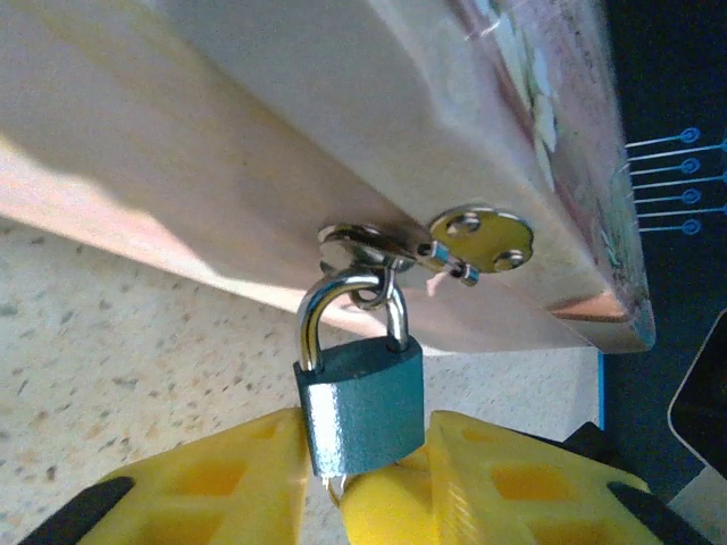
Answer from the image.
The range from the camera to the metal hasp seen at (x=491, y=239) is 6 centimetres.
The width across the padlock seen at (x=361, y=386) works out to 2 centimetres.
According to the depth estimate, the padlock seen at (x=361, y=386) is 8 centimetres from the camera.
